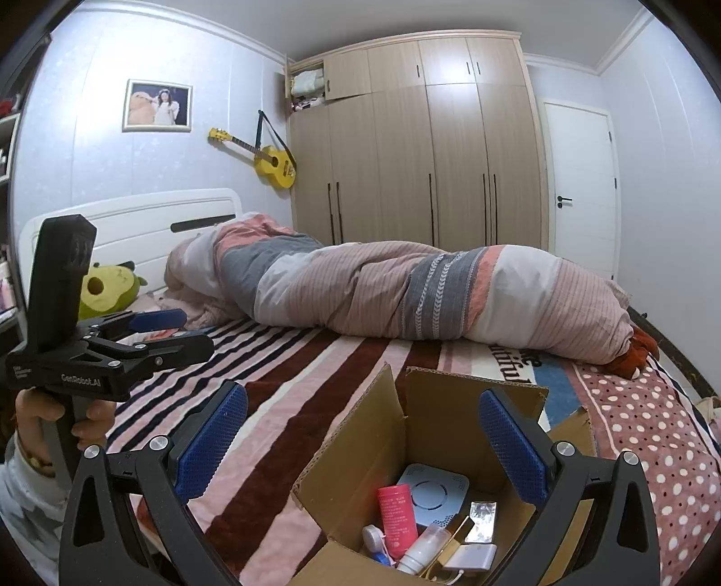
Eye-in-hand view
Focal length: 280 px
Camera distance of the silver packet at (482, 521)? Roughly 19.6 centimetres
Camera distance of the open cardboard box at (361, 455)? Roughly 20.6 centimetres
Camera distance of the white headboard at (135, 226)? Roughly 98.1 centimetres
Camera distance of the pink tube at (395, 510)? Roughly 20.5 centimetres
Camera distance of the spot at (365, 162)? Roughly 201.1 centimetres
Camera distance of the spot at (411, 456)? Roughly 29.1 centimetres
